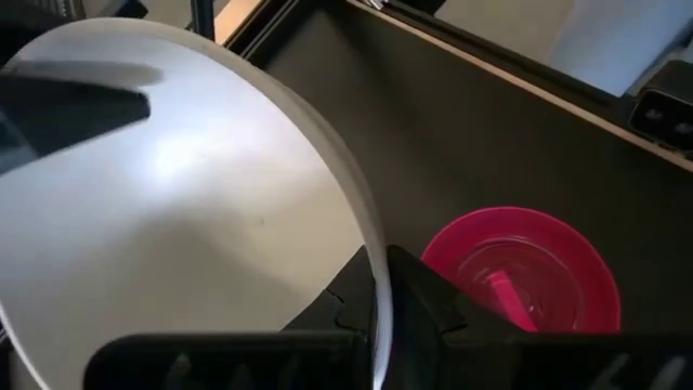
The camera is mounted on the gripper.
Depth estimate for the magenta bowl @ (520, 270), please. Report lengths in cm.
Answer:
26.2 cm
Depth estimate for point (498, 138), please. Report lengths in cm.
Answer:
30.8 cm
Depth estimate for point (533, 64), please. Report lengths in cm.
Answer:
31.7 cm
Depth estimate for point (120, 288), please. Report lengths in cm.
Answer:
14.8 cm
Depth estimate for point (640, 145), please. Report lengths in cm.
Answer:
25.8 cm
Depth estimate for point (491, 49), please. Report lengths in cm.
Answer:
34.1 cm
